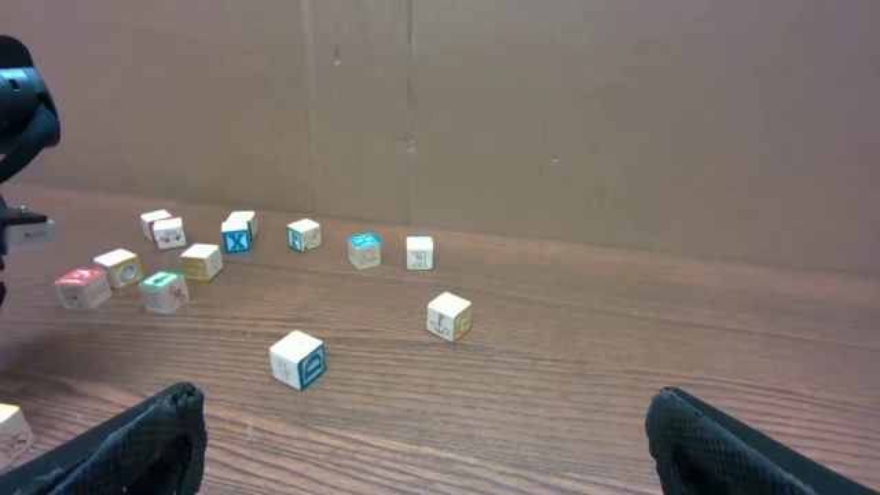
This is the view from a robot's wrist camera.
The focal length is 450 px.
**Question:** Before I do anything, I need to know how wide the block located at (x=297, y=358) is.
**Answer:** 44 millimeters

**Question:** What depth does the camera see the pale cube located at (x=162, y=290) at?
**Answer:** 424 millimeters

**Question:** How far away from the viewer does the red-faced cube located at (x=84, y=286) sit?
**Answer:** 428 millimeters

